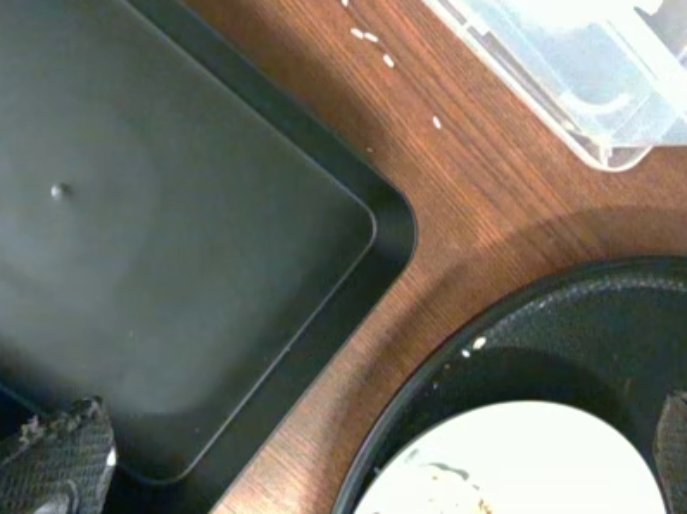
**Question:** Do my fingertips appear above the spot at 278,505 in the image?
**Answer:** yes

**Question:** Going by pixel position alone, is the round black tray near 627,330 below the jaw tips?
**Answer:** no

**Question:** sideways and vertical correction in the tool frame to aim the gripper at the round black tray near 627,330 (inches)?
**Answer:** right by 5.3, down by 4.7

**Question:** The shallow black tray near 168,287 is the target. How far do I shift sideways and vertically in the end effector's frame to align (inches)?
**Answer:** left by 4.0, down by 2.6

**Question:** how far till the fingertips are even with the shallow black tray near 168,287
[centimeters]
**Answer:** 14.9

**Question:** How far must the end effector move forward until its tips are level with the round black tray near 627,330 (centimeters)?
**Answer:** 18.7

